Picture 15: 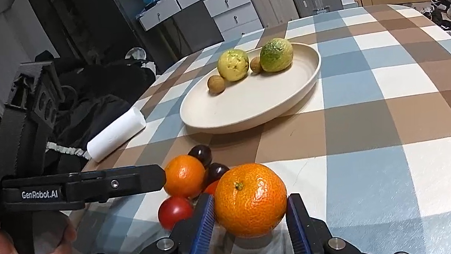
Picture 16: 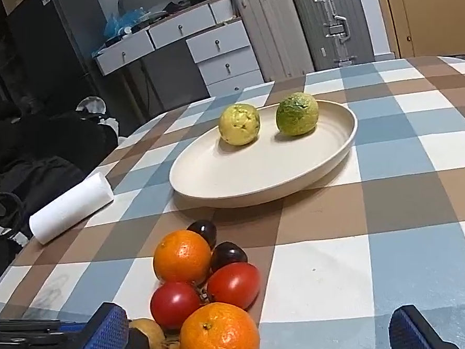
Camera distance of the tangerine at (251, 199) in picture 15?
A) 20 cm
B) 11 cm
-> B
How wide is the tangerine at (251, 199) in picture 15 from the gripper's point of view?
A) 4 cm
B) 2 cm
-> A
